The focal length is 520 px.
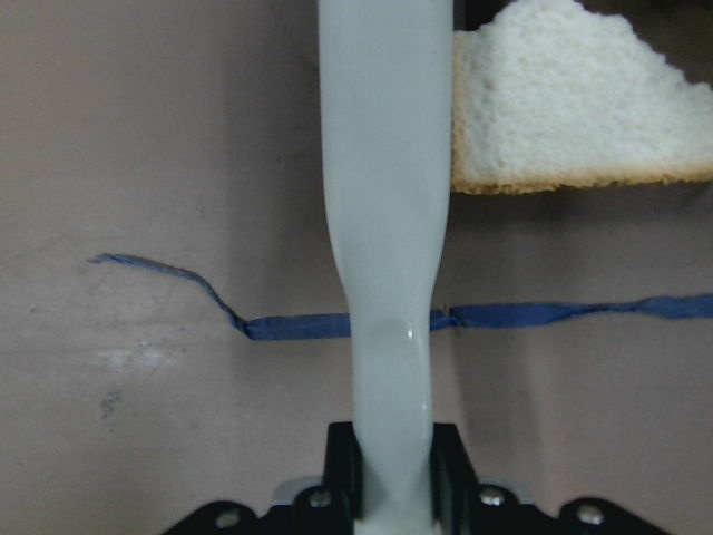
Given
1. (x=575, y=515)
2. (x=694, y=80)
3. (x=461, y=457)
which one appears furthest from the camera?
(x=694, y=80)

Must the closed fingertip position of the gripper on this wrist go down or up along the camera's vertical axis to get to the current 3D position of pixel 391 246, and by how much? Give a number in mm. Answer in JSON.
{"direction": "up", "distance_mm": 64}

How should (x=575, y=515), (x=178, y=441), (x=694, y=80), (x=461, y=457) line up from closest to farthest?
(x=575, y=515), (x=461, y=457), (x=694, y=80), (x=178, y=441)

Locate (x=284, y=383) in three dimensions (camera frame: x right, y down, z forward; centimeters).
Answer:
(-3.1, 4.8, 21.6)

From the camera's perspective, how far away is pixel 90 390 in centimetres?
22.0

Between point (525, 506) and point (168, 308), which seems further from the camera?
point (168, 308)

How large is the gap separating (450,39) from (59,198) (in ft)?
0.553

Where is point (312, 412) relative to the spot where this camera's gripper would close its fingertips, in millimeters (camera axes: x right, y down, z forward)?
(-32, 3, 56)

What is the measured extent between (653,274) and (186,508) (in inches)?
8.57

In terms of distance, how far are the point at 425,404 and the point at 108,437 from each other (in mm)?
152

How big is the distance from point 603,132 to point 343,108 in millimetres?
103

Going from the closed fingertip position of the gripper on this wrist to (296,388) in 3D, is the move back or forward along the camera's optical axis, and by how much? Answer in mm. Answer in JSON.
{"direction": "forward", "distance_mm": 56}

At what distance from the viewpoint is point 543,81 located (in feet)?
0.606

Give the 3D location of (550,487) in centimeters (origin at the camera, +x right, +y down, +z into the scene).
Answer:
(8.0, 9.1, 21.5)

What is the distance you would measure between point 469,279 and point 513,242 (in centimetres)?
2.2

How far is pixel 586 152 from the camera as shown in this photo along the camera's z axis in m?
0.186

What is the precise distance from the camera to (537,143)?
186 millimetres

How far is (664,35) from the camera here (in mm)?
194

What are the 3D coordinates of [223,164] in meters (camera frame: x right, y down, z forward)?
(-0.055, -0.042, 0.208)

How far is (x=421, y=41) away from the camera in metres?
0.133

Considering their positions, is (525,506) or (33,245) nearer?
(525,506)

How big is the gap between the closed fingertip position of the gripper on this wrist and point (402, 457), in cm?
2.0

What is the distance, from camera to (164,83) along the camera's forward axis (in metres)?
0.206

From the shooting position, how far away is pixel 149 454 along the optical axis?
0.728 ft

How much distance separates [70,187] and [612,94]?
0.697 feet

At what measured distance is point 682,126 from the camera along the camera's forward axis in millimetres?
184

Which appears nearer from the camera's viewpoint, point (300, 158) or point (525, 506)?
point (525, 506)
